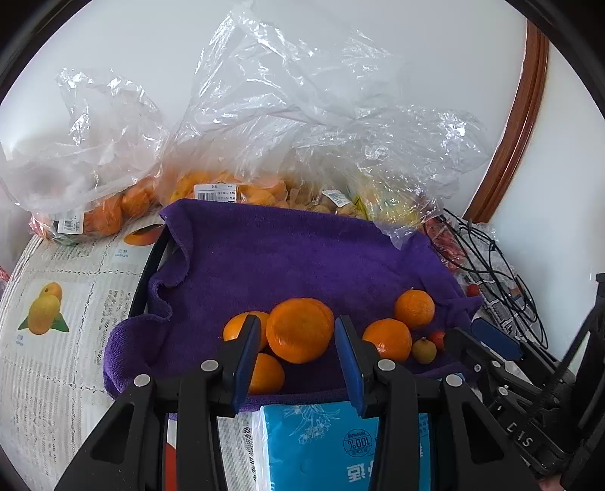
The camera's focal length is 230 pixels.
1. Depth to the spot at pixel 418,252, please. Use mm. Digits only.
293
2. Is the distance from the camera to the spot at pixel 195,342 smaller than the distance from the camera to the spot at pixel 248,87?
No
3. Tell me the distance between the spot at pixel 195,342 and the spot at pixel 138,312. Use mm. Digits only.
52
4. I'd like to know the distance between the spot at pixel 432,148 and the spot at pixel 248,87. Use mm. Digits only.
148
